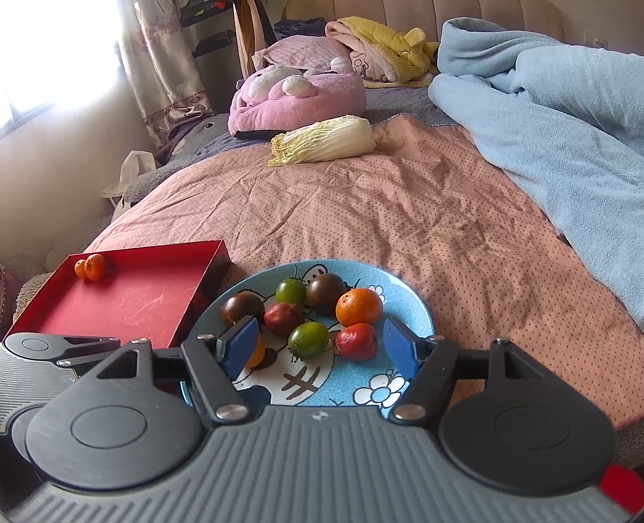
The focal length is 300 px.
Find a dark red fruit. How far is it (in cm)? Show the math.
Pixel: (356, 344)
Edges: (335, 345), (376, 340)
Size in pixels = sqrt((376 - 335)^2 + (345 - 340)^2) = 41 px
Actual size ≈ 3.1 cm
Distance = focal length * actual size / size in pixels = 300 * 3.1 / 41 = 22.7 cm
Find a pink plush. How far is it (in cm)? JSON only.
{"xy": [278, 99], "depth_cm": 63.9}
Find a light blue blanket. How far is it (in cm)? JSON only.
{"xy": [555, 113], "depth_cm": 30.1}
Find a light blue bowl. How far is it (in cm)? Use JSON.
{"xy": [325, 380], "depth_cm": 21.7}
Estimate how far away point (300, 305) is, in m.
0.27
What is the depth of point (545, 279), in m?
0.23
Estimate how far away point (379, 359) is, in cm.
22.3
